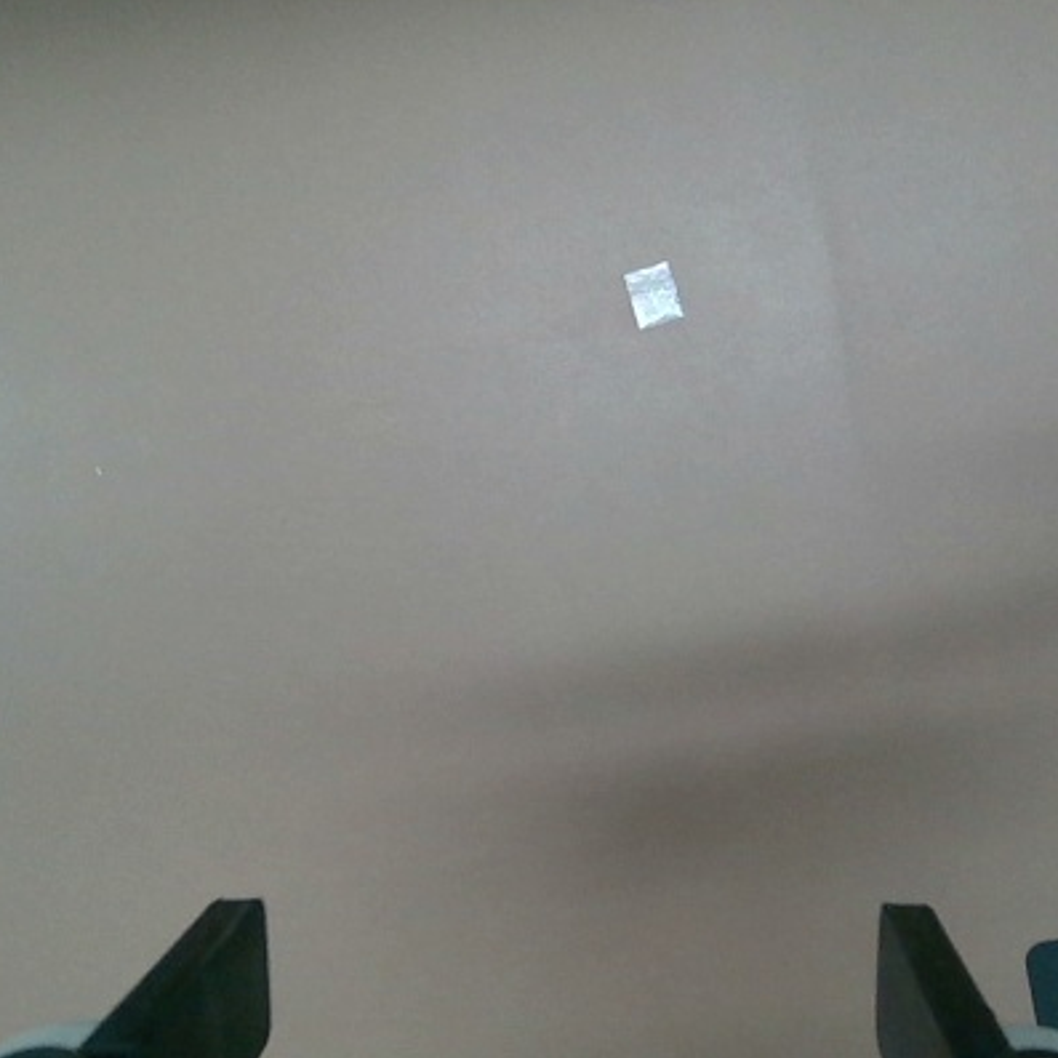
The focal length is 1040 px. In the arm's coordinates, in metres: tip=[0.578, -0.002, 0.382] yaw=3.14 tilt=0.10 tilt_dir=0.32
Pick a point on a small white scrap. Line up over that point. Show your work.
Small white scrap: at (651, 286)
Going straight down, the gripper lands at: (692, 565)
Error right in the picture ≈ -0.019 m
Error up in the picture ≈ 0.146 m
Picture right, in the arm's axes = (cos(yaw), sin(yaw)) = (cos(3.14), sin(3.14)) = (-1.000, 0.002)
Picture up, in the arm's axes = (-sin(yaw), cos(yaw)) = (-0.002, -1.000)
Move = error right · picture right + error up · picture up = -0.019 · (-1.000, 0.002) + 0.146 · (-0.002, -1.000) = (0.019, -0.146) m
Goal = tip + move = (0.578, -0.002) + (0.019, -0.146) = (0.597, -0.148) m
Distance to move = √(0.019² + (-0.146)²) = 0.147 m
Lined up before the move (within 0.02 m)? 0.147 ≥ 0.02, so no
